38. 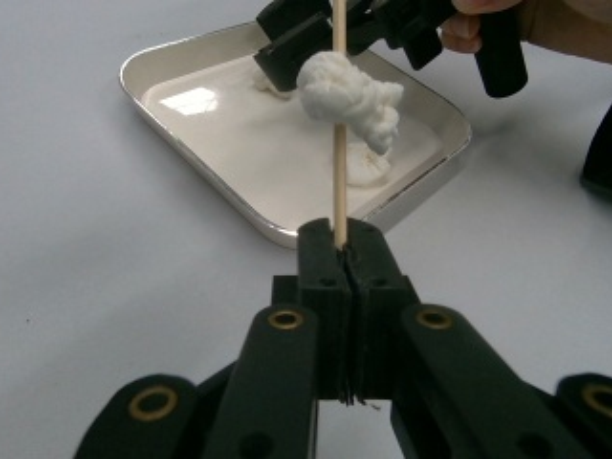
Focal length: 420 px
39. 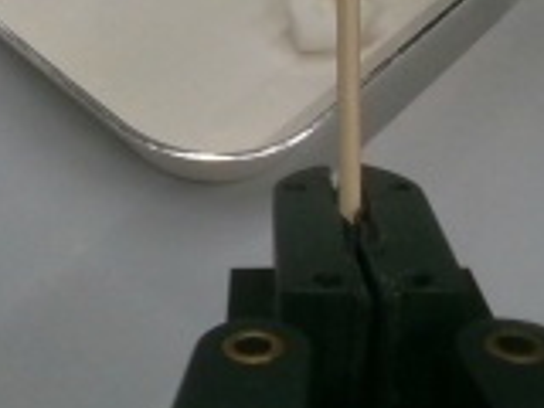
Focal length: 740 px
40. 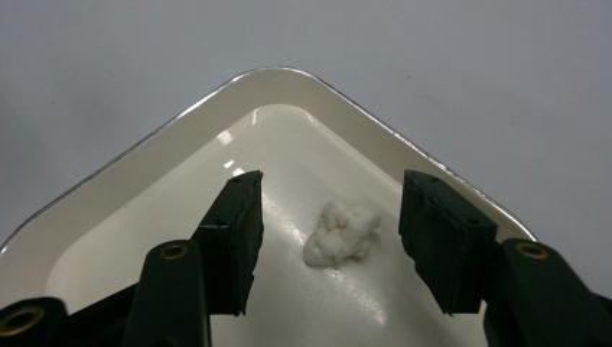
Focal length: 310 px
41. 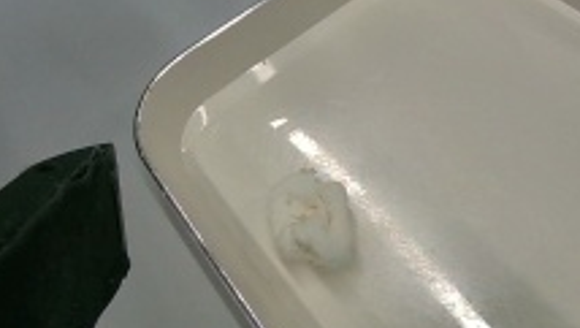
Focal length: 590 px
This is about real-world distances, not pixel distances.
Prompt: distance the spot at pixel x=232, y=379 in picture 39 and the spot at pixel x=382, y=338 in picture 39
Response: ~0.7 in

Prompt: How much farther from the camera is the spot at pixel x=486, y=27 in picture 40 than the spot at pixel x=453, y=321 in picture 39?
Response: 4.0 in

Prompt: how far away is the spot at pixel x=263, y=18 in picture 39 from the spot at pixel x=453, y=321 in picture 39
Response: ~5.7 in

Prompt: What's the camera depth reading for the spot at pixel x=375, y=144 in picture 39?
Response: ~7.4 in

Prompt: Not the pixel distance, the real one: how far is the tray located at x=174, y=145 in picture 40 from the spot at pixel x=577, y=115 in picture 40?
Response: ~7.3 in

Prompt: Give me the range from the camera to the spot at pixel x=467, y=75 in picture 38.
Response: ~12.3 in

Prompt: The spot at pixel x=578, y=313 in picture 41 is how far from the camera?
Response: ~5.5 in

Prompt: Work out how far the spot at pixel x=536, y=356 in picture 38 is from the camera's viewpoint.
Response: ~6.7 in

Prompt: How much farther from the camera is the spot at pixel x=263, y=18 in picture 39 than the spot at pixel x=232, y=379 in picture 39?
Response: ~5.4 in

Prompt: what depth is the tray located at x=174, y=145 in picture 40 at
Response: ~5.5 in

